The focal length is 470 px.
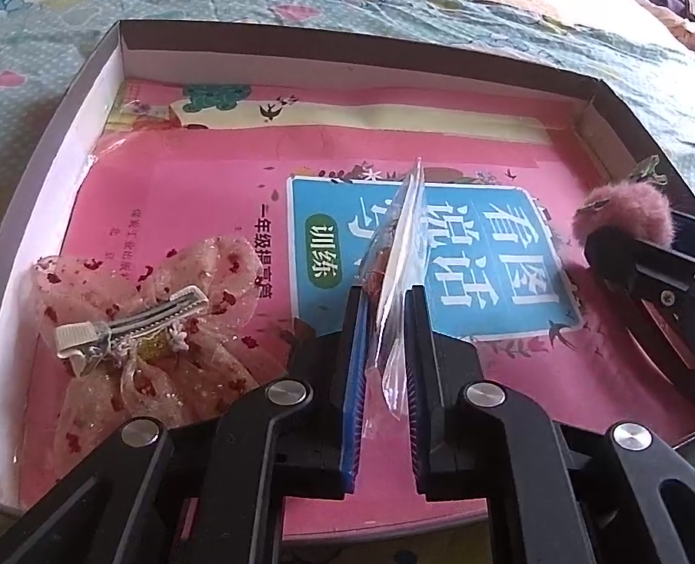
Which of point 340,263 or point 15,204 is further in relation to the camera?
point 340,263

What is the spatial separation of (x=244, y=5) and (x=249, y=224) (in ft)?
0.689

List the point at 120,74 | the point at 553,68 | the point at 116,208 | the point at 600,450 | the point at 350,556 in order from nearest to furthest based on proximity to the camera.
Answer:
the point at 600,450
the point at 350,556
the point at 116,208
the point at 120,74
the point at 553,68

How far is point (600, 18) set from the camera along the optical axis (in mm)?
477

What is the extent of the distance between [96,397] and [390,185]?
6.12 inches

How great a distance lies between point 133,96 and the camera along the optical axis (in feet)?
0.718

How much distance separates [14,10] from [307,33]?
23.7 centimetres

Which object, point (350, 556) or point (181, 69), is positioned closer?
point (350, 556)

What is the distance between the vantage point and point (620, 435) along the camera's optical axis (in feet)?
0.218

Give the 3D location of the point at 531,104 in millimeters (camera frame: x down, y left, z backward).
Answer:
(-109, -117, -268)

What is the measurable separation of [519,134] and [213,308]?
0.210m

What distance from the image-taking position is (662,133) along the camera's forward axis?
12.13 inches

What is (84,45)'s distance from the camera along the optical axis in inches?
9.31

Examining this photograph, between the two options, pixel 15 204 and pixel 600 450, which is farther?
pixel 15 204

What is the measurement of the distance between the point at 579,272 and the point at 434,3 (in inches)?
11.44

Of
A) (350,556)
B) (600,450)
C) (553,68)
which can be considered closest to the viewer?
(600,450)

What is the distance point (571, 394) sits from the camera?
169mm

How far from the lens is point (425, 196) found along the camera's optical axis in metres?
0.214

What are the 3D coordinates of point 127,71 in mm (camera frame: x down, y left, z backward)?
(-108, 123, -220)

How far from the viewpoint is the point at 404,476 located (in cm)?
14.3

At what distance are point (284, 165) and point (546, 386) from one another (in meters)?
0.148

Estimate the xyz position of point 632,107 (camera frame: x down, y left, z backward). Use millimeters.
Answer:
(-138, -239, -325)

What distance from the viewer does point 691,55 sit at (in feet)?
1.457
